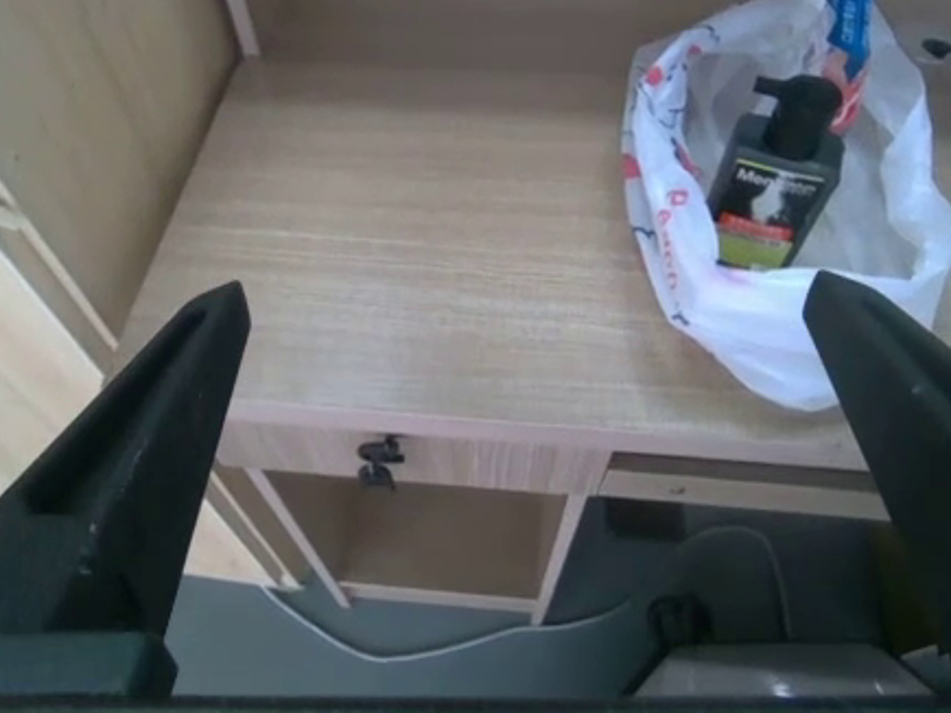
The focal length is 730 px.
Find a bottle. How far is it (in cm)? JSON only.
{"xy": [779, 165], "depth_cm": 40.8}
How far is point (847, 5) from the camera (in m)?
0.410
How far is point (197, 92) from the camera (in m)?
0.559
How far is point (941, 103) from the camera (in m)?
0.580
